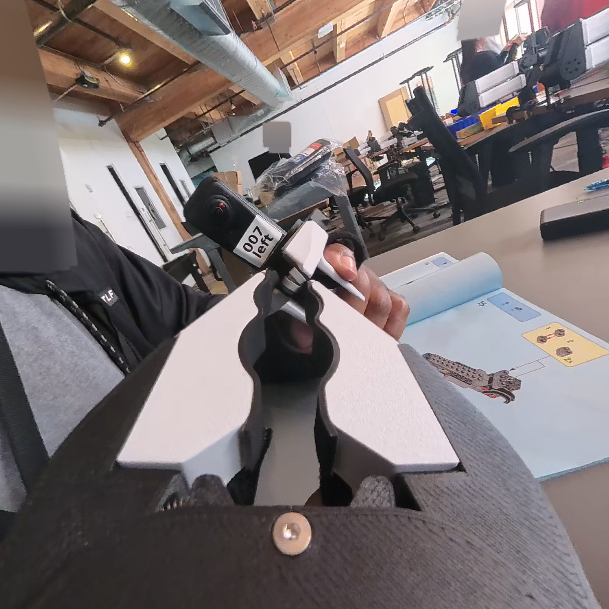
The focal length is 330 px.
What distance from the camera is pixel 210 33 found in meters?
2.996

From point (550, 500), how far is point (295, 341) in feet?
0.562

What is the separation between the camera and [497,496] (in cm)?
6.1

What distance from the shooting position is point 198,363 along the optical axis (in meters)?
0.085

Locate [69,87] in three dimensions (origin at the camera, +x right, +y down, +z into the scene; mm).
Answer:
(-2909, -2677, 3980)

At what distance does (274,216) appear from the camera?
1811 mm

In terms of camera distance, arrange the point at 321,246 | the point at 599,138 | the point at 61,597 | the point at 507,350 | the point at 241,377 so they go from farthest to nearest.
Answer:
the point at 599,138, the point at 507,350, the point at 321,246, the point at 241,377, the point at 61,597

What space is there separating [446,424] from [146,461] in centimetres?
6.4

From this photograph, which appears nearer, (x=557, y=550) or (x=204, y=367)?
(x=557, y=550)

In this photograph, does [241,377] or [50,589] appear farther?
[241,377]

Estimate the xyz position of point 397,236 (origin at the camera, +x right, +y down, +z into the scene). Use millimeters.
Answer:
(977, -716, 3519)

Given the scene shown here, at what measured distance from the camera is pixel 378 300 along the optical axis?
0.781 feet

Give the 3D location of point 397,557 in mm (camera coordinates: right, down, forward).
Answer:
(14, 37, 48)

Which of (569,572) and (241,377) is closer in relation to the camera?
(569,572)

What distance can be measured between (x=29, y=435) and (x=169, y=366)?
0.625 ft

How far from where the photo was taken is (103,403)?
2.90 inches

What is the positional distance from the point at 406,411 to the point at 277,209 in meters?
1.790

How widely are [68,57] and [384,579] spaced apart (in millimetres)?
5811

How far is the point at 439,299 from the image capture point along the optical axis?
349mm

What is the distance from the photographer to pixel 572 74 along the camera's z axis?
0.909 m

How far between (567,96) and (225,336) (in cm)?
168.9

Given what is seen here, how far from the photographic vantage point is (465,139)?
218.1 cm

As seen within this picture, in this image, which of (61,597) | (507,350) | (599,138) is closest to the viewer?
(61,597)
